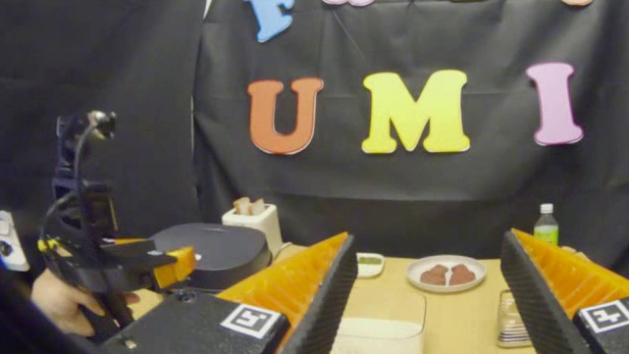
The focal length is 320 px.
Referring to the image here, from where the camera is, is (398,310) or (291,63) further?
(291,63)

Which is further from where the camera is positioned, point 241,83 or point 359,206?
point 241,83

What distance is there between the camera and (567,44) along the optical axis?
0.696 meters

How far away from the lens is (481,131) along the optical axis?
35.09 inches

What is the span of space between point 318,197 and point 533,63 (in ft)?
3.017

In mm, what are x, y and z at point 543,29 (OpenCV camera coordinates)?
(750, -554, 742)

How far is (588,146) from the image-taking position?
2.354 ft

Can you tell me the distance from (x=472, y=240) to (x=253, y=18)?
1.323 m

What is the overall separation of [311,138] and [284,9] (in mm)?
643

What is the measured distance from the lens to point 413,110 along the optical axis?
3.249ft

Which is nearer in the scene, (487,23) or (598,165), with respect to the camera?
(598,165)

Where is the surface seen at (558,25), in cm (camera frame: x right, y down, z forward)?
(80.6, -57.0, 70.9)

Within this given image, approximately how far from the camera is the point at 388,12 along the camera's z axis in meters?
0.987

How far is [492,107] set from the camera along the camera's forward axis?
86.8 cm

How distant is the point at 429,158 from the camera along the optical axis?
38.42 inches

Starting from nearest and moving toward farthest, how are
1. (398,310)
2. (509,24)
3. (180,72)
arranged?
(398,310) → (509,24) → (180,72)

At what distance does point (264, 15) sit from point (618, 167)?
1.534 meters

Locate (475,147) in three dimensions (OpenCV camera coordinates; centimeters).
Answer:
(50.7, -9.6, 90.2)

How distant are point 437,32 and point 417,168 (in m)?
0.550

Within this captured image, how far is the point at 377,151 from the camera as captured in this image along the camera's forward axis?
3.445ft

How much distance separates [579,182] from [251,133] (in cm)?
120.3

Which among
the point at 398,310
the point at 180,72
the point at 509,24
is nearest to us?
the point at 398,310

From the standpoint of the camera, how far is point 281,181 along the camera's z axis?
1.190 meters
